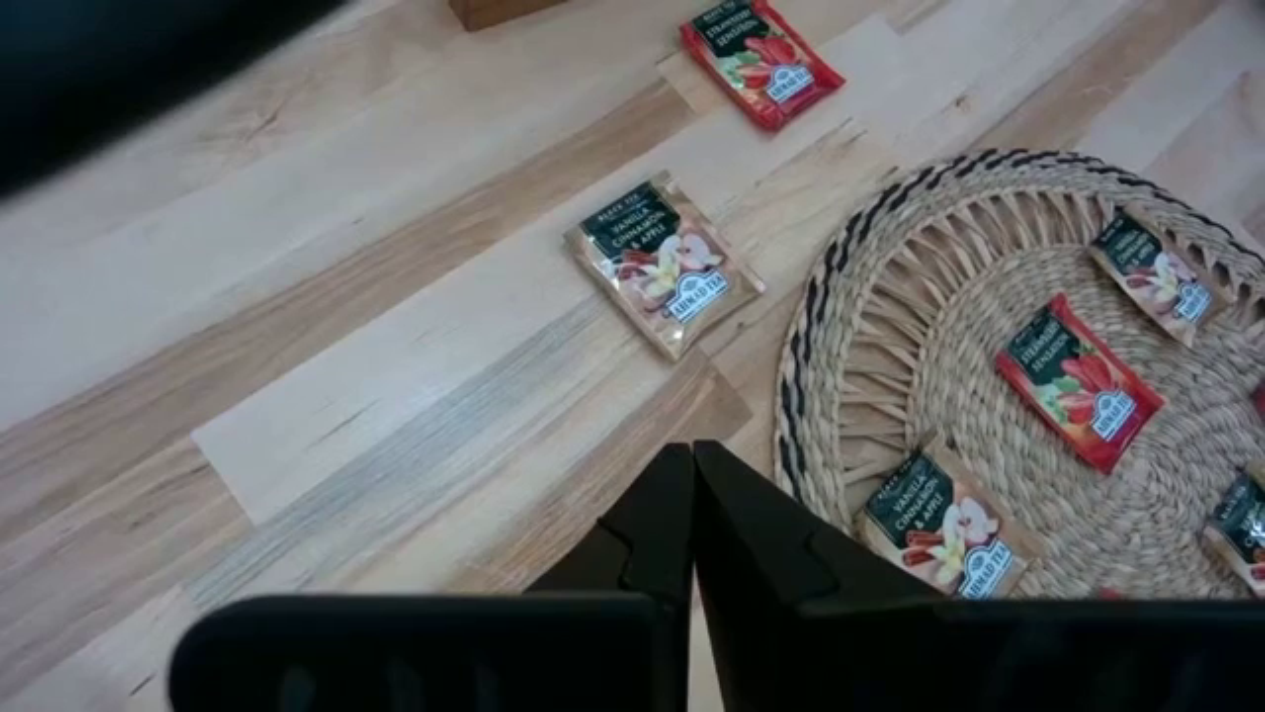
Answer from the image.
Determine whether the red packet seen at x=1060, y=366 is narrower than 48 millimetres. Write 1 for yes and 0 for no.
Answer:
0
